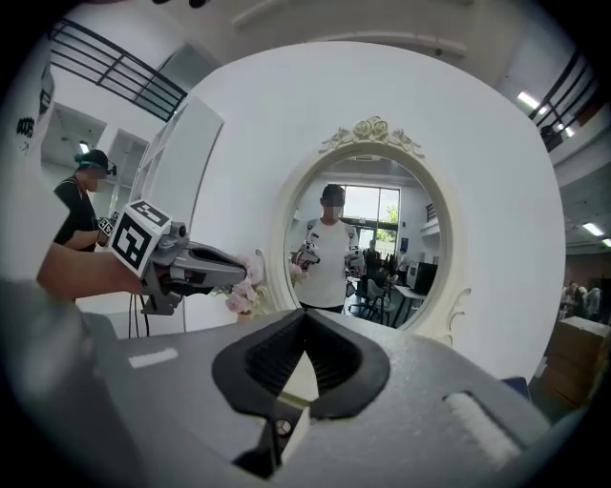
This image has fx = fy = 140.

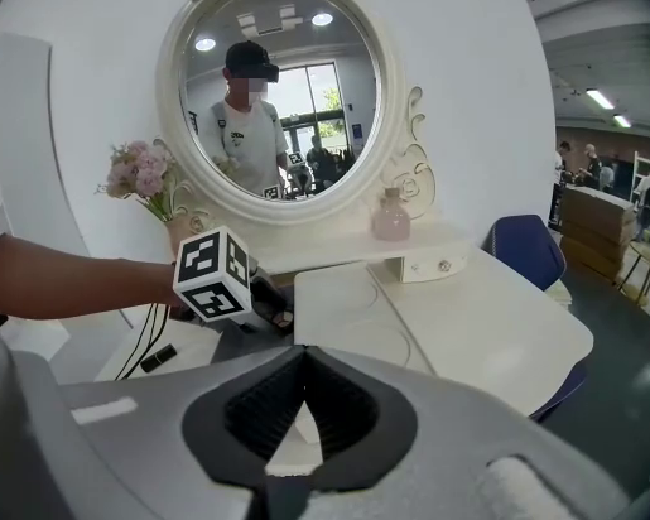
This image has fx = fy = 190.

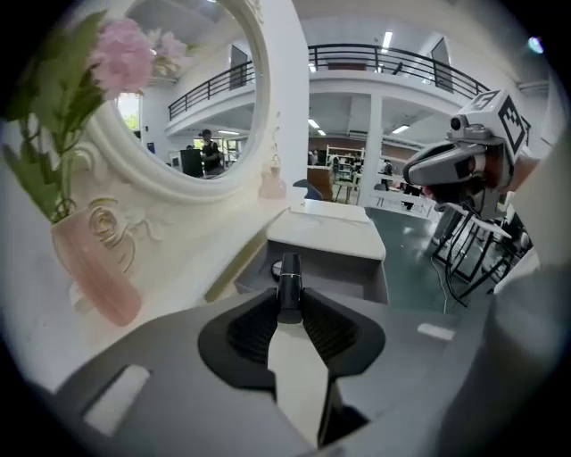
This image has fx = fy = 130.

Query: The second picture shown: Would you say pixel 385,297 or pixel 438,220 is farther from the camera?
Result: pixel 438,220
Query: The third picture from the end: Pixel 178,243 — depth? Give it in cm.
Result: 17.2
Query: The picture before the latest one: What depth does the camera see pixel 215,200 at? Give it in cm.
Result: 37.5
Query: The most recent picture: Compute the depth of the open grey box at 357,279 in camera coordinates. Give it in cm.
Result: 25.3
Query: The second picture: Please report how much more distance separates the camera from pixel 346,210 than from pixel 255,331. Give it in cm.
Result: 17.3
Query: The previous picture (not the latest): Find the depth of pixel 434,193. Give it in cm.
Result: 42.9
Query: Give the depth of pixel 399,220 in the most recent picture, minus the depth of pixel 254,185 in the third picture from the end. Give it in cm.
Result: 185.3
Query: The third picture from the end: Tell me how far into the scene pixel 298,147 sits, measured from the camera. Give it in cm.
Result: 43.0
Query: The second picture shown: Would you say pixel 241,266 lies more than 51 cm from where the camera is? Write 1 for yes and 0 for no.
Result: 0
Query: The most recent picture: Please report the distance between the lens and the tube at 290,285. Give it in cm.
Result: 10.4
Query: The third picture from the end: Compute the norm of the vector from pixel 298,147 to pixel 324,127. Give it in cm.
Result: 10.8
